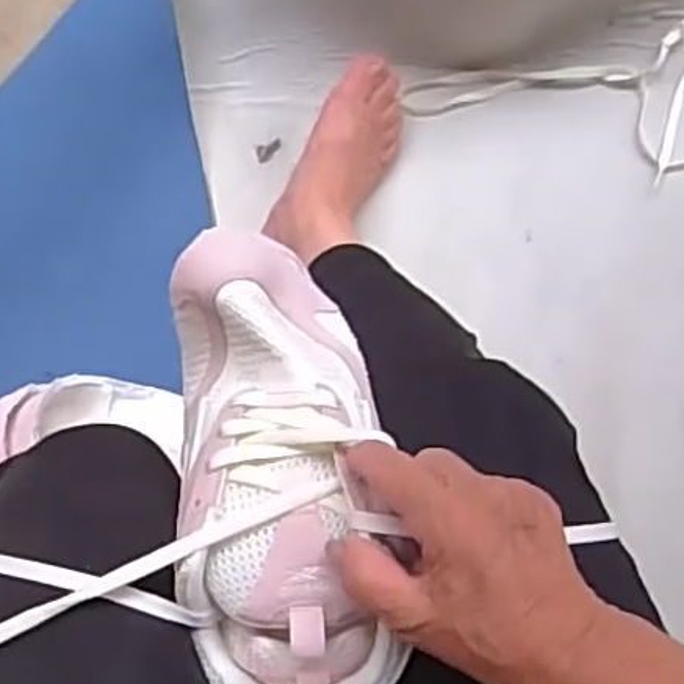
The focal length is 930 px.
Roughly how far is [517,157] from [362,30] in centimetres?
17.5

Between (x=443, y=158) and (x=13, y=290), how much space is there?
39.3 centimetres

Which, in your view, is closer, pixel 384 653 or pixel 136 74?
pixel 384 653

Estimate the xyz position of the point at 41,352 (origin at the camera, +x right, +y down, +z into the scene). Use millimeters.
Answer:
(-268, 11, 819)

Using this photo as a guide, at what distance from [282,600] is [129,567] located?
7.0 centimetres

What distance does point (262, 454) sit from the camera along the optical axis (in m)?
0.416

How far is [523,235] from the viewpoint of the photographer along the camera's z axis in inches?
32.73

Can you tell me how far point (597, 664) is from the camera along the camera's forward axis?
12.88 inches

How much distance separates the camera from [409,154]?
857mm

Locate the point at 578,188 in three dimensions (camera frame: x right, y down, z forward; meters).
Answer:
(0.201, -0.126, 0.844)

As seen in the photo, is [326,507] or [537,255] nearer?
[326,507]

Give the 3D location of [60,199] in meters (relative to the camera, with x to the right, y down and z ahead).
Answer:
(-0.245, -0.120, 0.817)

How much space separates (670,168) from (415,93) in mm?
231

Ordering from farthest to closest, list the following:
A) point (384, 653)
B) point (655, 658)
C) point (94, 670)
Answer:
point (384, 653) > point (94, 670) > point (655, 658)

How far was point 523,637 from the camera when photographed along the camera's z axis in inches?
13.23

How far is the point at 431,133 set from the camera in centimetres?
86.0

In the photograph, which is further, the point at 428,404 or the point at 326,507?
the point at 428,404

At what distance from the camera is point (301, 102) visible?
0.878 m

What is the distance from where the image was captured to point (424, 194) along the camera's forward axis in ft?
2.776

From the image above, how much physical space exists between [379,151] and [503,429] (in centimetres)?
41.4

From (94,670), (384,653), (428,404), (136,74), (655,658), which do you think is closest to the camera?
(655,658)

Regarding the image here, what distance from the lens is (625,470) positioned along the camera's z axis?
777mm

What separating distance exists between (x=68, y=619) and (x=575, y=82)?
0.674 meters
